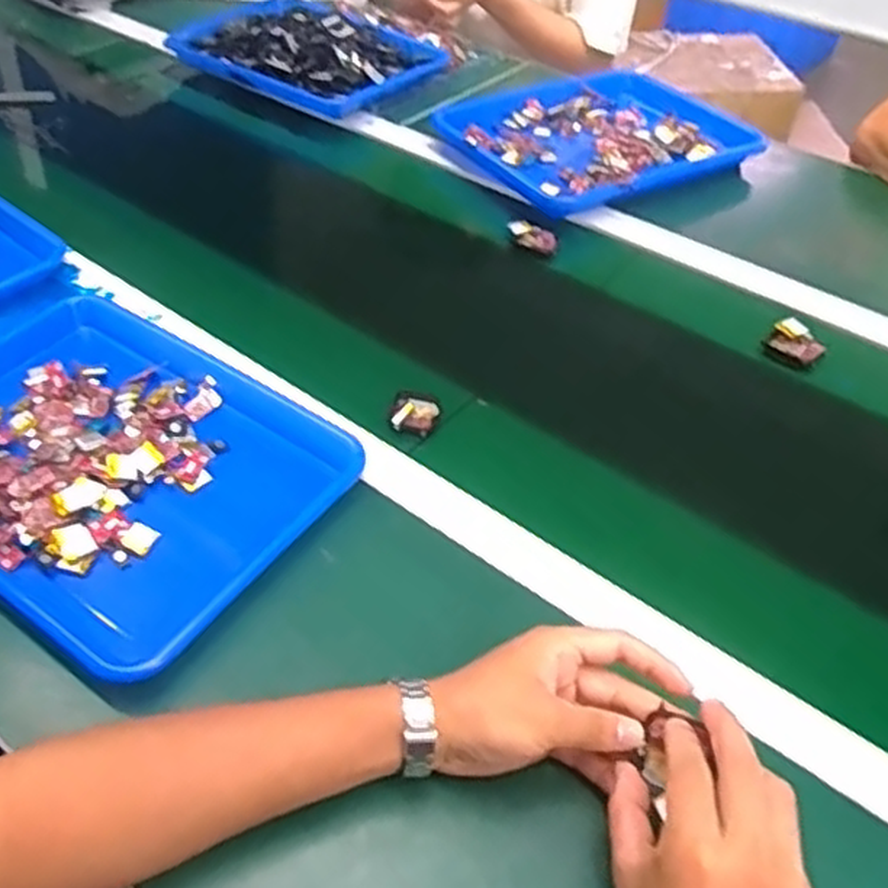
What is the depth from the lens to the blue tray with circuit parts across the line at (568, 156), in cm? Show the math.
Edge pixels: (432, 118), (766, 148)
True size parallel to the image plane ≈ 40.3 cm
Apparent size = √((766 - 432)² + (148 - 118)²) = 335 px
Focal length ≈ 850 px
Depth = focal length × true size / apparent size = 850 × 40.3 / 335 = 102.3 cm
